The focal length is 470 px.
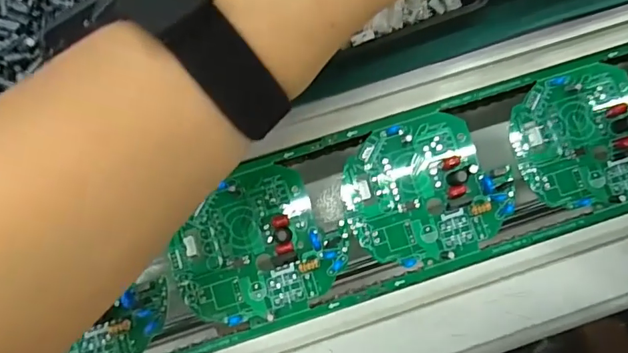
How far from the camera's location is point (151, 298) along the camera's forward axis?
0.268 meters

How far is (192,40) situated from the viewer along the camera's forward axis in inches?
5.58

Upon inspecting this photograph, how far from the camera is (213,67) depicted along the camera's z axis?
14.9cm

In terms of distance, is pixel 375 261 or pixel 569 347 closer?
pixel 375 261

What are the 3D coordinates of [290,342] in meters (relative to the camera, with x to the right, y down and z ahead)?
(-0.012, 0.090, 0.261)

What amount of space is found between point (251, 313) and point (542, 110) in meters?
0.207

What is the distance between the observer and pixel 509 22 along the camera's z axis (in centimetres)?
27.1

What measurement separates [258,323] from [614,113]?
24.2 cm

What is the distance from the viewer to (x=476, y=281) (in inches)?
10.14

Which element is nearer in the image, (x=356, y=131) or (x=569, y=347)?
(x=356, y=131)

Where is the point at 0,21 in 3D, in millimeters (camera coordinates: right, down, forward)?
(-152, -76, 242)

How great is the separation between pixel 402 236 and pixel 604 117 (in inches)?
5.61

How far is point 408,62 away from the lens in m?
0.271

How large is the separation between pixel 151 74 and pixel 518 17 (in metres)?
0.221

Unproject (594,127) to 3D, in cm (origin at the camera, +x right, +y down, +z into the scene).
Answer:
(16.9, -2.9, 26.9)

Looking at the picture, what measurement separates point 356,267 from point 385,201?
4.1 cm

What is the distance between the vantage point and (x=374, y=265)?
0.269 metres

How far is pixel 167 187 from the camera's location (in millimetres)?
164

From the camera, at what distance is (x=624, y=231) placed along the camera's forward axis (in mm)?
248

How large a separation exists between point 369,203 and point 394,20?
4.08 inches
